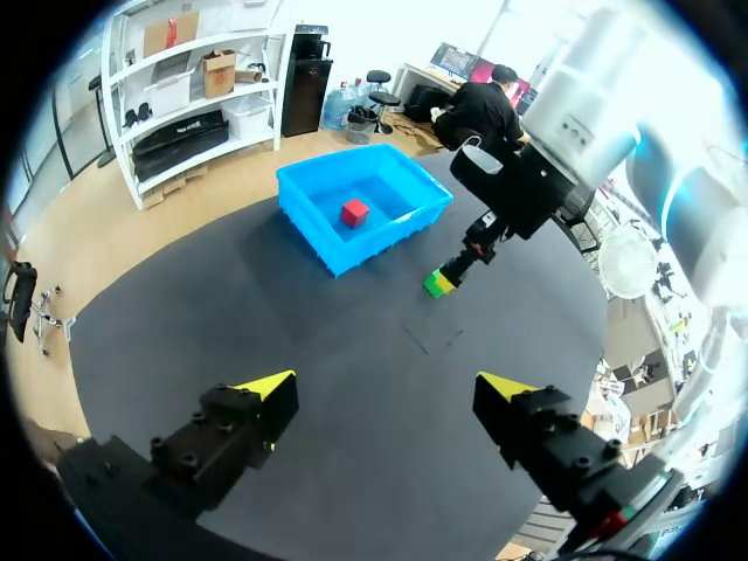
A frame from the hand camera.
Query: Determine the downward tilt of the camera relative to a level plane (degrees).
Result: 56
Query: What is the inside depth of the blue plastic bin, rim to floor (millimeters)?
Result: 68
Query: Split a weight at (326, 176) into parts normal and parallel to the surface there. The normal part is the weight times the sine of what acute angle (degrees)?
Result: 4
